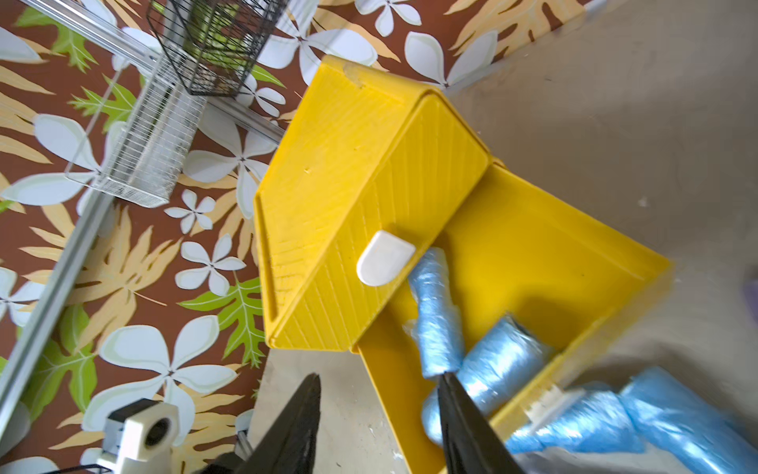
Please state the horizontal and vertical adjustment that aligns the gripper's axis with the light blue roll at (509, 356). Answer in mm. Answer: Right 85 millimetres / down 55 millimetres
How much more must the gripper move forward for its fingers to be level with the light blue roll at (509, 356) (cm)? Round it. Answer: 6 centimetres
